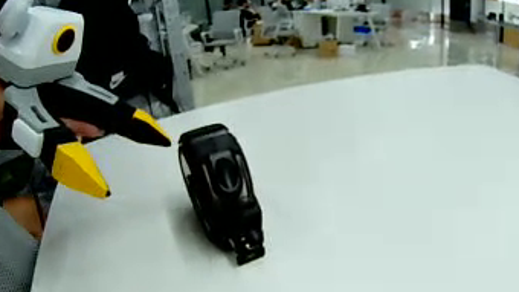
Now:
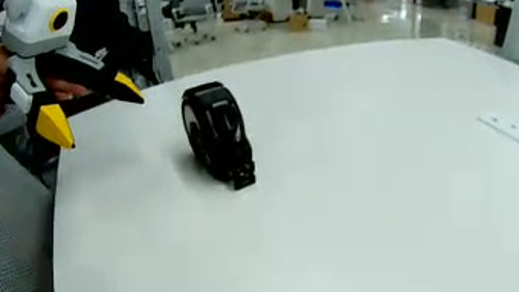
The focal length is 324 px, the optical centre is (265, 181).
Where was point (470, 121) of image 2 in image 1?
[518, 170]
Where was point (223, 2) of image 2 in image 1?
[252, 26]
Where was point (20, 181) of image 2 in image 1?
[1, 231]
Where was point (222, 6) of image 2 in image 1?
[251, 31]
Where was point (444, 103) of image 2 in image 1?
[488, 146]
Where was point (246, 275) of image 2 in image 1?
out of view
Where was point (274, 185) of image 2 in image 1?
[285, 260]
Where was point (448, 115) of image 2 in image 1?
[493, 163]
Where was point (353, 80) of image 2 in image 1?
[385, 118]
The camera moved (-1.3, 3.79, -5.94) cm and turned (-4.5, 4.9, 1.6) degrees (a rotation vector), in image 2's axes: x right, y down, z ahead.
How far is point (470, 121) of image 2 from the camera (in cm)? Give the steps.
In image 1: (518, 170)
Lens distortion: too large to triangulate
Depth ≈ 37.9 cm
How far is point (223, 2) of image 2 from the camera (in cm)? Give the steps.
In image 1: (252, 26)
Lens distortion: too large to triangulate
Depth ≈ 485.2 cm
